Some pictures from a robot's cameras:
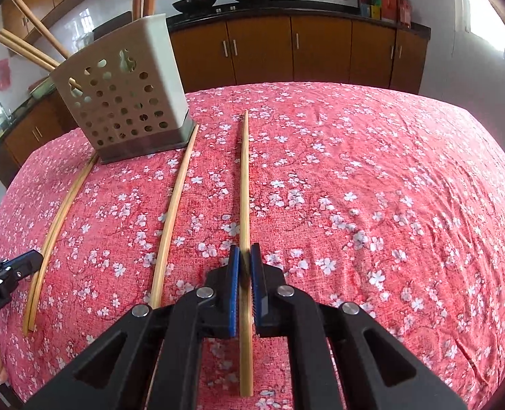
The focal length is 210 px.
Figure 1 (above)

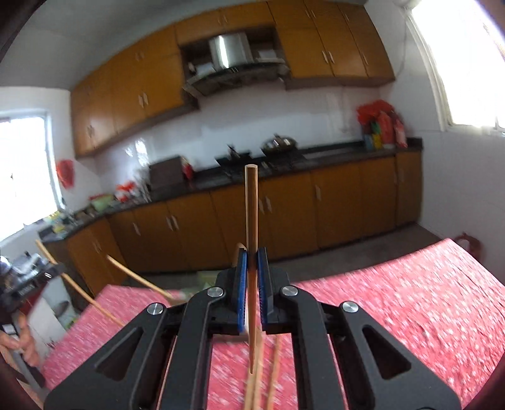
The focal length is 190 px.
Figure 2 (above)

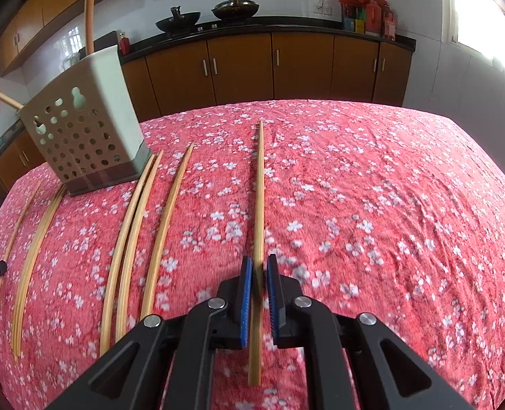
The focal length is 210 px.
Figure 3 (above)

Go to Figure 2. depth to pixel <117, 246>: 158 cm
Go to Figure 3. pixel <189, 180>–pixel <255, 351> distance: 15 cm
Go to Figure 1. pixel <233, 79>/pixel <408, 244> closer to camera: pixel <408, 244>
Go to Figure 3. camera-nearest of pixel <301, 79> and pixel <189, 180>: pixel <189, 180>
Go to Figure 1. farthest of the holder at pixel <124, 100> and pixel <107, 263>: the holder at pixel <124, 100>
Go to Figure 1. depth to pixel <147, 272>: 12 cm
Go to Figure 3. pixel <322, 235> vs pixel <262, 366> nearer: pixel <262, 366>
